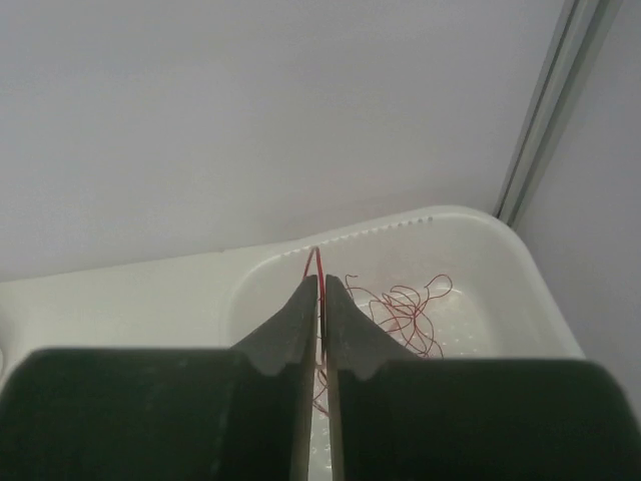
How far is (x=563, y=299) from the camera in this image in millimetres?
482

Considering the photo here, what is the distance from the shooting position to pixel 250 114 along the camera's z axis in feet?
1.39

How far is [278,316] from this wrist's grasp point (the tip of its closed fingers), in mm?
46

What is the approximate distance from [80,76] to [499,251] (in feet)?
1.55

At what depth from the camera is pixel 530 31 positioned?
0.36m

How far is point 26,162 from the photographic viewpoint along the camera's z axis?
0.46m

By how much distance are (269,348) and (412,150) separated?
448mm

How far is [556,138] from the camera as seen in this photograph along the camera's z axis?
1.437 feet

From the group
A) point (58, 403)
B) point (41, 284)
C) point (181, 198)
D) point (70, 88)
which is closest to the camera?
point (58, 403)

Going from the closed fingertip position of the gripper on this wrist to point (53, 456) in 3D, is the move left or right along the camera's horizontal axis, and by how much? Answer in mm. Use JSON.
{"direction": "left", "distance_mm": 19}

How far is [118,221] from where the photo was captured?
0.58 metres

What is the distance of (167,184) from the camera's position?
1.686 ft

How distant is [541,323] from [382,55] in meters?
0.32

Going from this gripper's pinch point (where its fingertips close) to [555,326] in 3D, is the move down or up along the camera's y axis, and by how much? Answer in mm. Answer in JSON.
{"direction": "down", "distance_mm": 62}

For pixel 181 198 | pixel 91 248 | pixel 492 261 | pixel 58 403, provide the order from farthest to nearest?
1. pixel 91 248
2. pixel 181 198
3. pixel 492 261
4. pixel 58 403

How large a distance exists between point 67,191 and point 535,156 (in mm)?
606

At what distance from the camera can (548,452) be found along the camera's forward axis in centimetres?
2.9

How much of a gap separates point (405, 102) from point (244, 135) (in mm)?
184

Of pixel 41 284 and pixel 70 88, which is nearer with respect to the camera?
pixel 70 88

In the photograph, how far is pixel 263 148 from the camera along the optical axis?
47.1 cm

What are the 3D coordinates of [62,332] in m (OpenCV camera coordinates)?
(-0.432, 0.144, 0.646)

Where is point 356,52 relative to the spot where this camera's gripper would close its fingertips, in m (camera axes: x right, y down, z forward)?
(0.034, -0.202, 0.221)

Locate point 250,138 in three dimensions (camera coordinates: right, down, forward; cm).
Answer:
(-8.3, -12.5, 45.5)

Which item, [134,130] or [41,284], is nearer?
[134,130]

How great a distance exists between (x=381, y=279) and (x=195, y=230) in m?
0.29

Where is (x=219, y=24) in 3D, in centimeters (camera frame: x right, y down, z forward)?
(-8.9, -19.4, 33.9)
